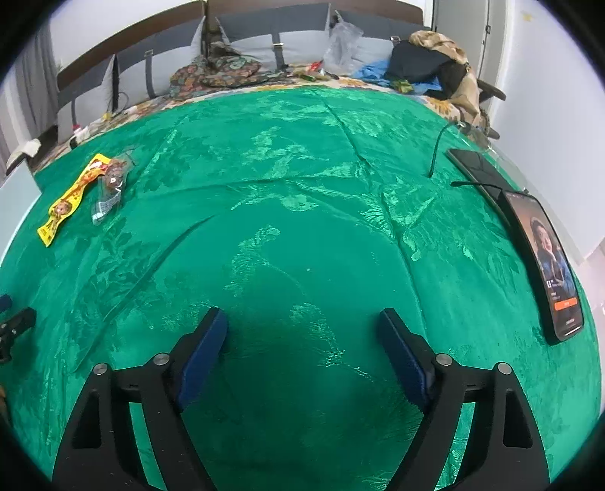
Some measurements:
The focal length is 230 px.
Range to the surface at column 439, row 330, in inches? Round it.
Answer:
It's 4 in away.
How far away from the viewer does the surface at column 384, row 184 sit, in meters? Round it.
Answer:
It's about 0.19 m away.
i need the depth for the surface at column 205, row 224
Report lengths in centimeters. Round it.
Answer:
I'd estimate 16 cm.
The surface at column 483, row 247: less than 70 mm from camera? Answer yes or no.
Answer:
No.
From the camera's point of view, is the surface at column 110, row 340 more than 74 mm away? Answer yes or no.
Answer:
Yes.
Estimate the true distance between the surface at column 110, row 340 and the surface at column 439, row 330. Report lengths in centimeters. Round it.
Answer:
Estimated: 20 cm.
